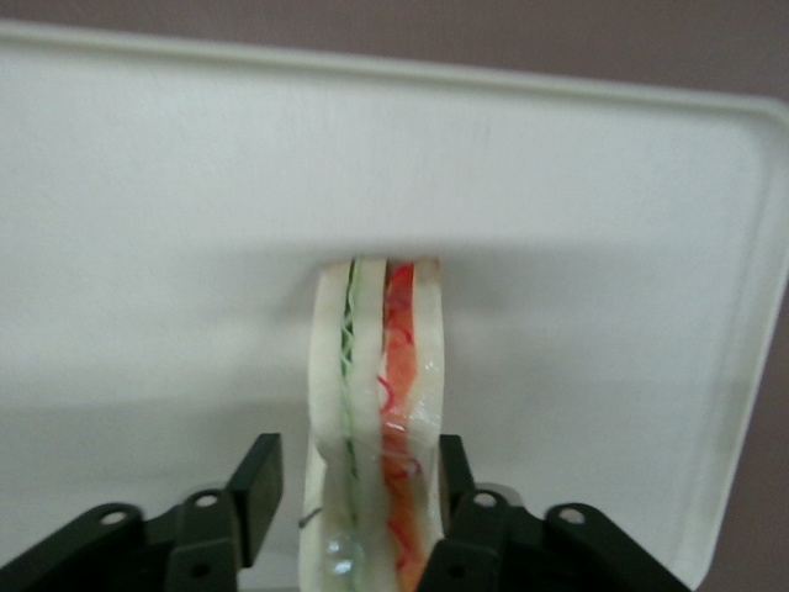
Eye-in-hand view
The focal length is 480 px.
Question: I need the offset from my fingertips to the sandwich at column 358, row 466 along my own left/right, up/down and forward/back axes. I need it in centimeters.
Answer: left: 0.1 cm / down: 0.2 cm / back: 0.4 cm

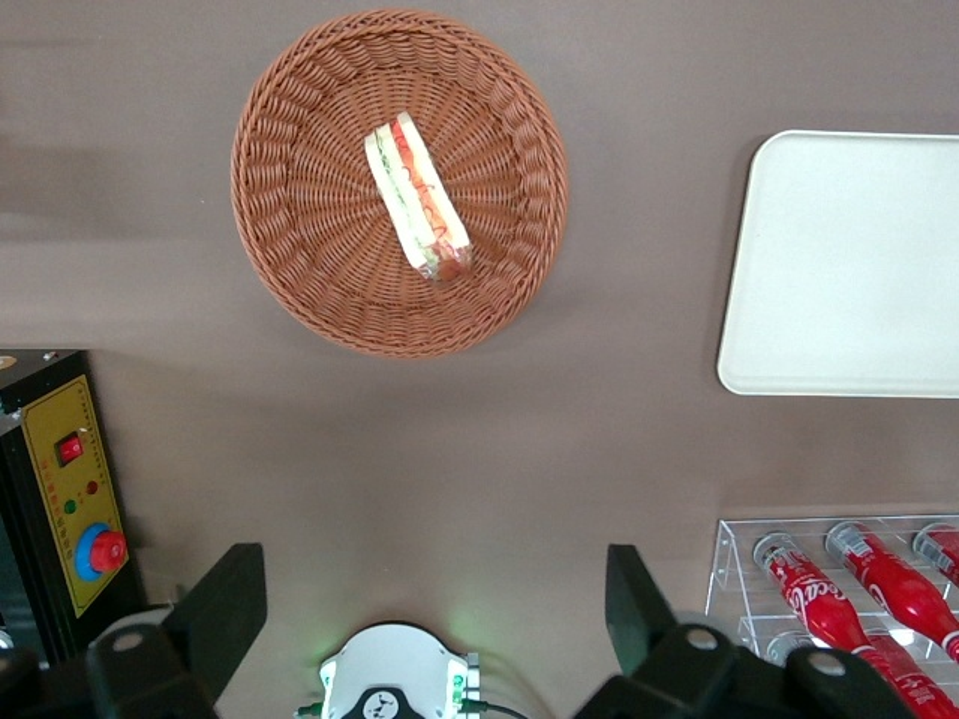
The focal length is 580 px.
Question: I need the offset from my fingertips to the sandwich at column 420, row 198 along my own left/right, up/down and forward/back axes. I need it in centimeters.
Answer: left: 3.7 cm / up: 13.6 cm / forward: 33.6 cm

